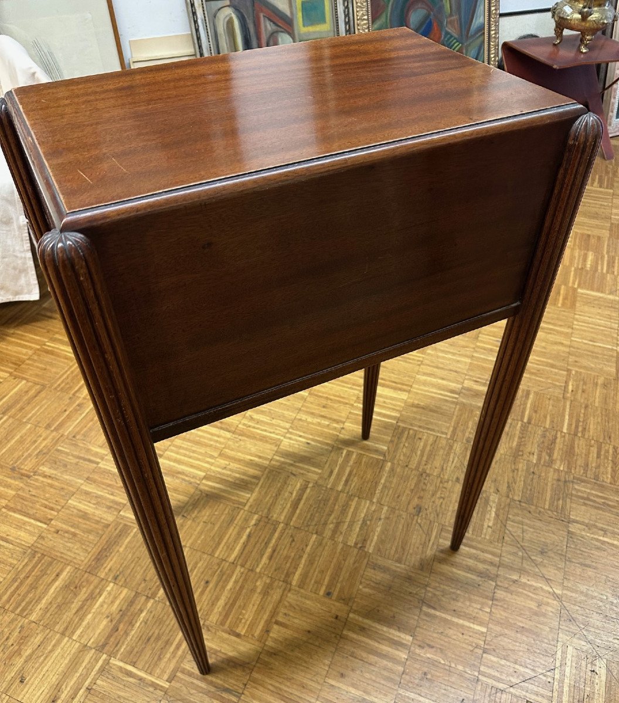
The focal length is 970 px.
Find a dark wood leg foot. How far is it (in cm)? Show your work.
Position in the image: (119, 417)
Opposite edges: (56, 231), (207, 671)
Span in the image = √((207 − 56)² + (671 − 231)²) = 465 px
Actual span ≈ 55.0 cm
Distance = focal length × actual span ÷ span in the image = 970 × 55.0 ÷ 465 = 114.7 cm
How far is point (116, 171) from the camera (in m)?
1.112
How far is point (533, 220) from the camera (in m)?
1.295
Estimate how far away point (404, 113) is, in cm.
122.6
